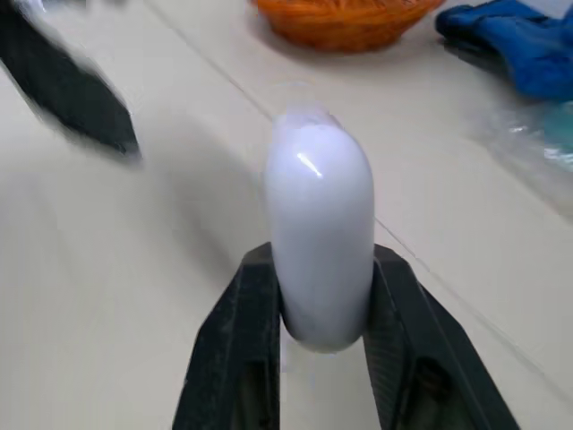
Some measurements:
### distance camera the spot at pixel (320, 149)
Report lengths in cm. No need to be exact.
Somewhere near 7 cm.

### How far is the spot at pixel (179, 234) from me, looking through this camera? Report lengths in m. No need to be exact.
Looks like 0.28 m.

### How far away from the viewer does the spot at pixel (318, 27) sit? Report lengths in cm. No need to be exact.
About 42 cm.

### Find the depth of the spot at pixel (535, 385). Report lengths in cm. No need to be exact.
I'd estimate 22 cm.

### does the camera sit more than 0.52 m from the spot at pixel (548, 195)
No

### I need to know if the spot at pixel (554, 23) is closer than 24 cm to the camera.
No

